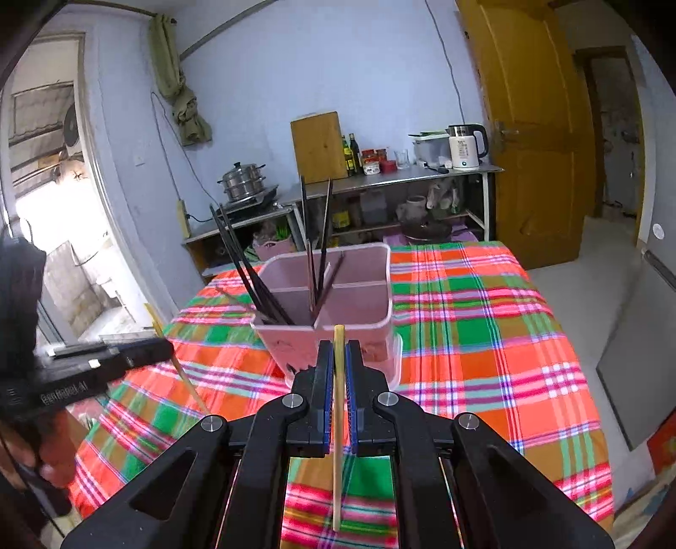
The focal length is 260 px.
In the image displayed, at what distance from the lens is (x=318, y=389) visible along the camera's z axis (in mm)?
87

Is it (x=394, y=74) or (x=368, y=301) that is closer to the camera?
(x=368, y=301)

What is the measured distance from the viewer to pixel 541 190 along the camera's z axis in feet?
3.724

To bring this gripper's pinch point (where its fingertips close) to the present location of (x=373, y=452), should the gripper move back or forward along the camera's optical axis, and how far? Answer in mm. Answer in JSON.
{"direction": "back", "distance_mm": 63}

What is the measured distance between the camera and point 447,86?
118.4 centimetres

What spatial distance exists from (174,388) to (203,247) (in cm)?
137.4

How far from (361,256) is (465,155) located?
1.132m

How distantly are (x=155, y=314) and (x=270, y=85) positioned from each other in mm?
1630

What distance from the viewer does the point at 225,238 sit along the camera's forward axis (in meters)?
0.255

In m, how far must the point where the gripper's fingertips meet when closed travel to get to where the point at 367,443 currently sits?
0.065

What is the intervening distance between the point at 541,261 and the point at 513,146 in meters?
0.820

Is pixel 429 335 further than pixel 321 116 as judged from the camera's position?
No

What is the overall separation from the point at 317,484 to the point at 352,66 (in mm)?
1843

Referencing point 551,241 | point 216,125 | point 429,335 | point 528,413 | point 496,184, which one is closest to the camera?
point 528,413

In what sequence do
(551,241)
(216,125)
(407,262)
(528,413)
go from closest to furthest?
1. (528,413)
2. (407,262)
3. (551,241)
4. (216,125)

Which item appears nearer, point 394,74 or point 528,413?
point 528,413

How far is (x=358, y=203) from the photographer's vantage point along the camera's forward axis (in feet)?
5.131

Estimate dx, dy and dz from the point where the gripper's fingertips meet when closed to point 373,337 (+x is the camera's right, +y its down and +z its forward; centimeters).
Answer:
(3.3, 1.2, 10.1)

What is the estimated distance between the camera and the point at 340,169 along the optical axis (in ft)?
4.894

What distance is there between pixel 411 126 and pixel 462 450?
172.7cm

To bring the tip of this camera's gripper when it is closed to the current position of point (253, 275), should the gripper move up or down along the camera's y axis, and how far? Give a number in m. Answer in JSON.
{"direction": "up", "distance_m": 0.045}

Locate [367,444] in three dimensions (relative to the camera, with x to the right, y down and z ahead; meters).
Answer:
(0.009, 0.047, 0.066)

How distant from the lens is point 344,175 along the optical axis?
1.502m

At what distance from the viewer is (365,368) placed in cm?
9.9

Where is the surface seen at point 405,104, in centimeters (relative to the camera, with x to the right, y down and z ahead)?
(43.4, -111.0, 129.7)

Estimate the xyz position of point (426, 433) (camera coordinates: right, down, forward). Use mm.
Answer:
(26, 43, 62)

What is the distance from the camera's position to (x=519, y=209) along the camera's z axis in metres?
1.218
